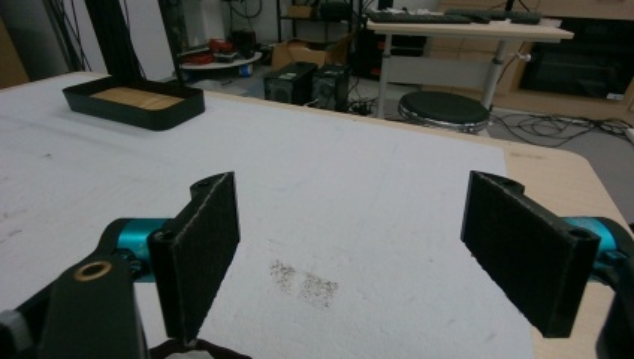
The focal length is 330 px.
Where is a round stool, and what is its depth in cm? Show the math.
Pixel: (432, 108)
Edge pixels: (399, 103), (487, 117)
Size in pixels = sqrt((487 - 399)**2 + (117 - 103)**2) = 89 px
Physical size ~ 30.5 cm
Distance = focal length * physical size / size in pixels = 330 * 30.5 / 89 = 113.1 cm
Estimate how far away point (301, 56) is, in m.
2.638
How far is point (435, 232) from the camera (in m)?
0.273
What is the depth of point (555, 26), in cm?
139.3
